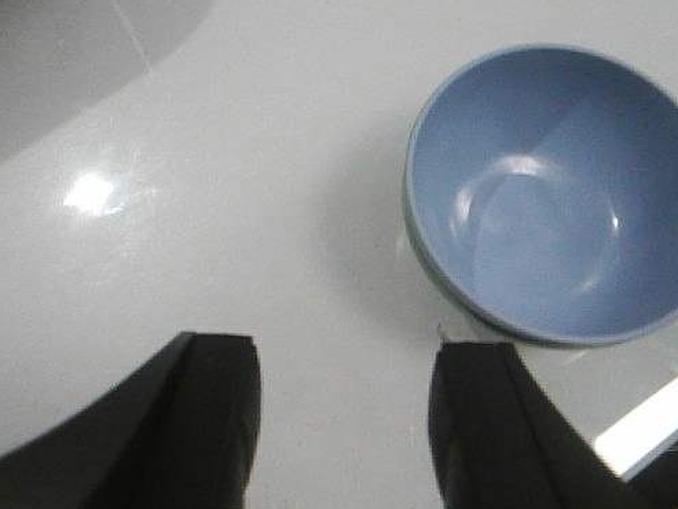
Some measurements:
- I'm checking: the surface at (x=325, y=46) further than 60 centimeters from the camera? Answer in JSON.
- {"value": false}
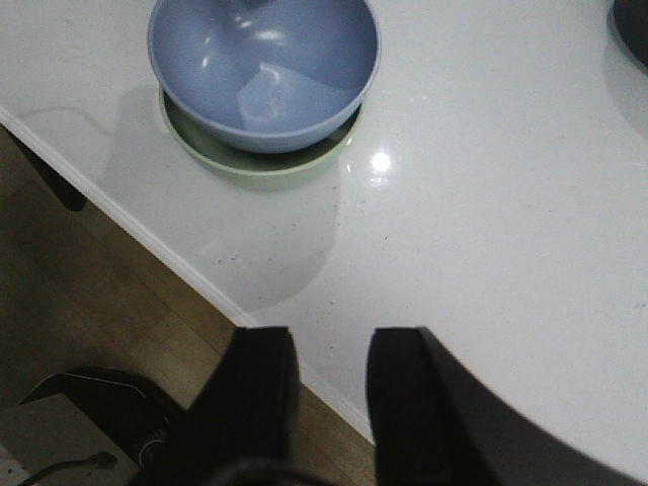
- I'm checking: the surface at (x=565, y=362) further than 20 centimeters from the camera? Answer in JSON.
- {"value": true}
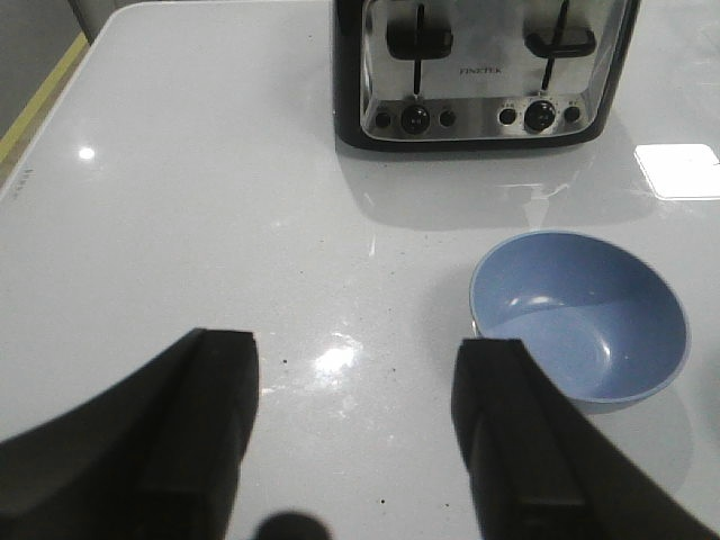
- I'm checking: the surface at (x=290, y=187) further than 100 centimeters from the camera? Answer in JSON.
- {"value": false}
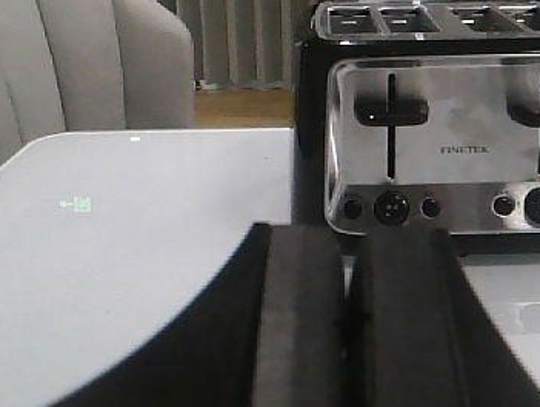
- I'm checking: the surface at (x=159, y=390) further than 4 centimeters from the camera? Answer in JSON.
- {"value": true}
